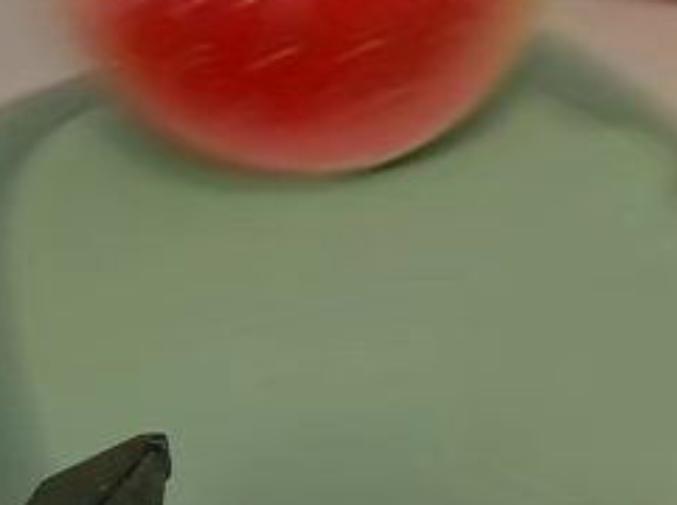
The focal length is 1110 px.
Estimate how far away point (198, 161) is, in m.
0.309
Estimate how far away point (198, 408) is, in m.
0.244
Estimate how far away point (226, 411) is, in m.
0.244
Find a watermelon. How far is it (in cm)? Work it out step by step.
Position in the image: (307, 49)
Edge pixels: (106, 77), (527, 25)
Size in pixels = √((527 - 106)² + (77 - 25)²) = 424 px
Actual size ≈ 11.1 cm
Distance from the camera = focal length · actual size / size in pixels = 1110 · 11.1 / 424 = 29.1 cm
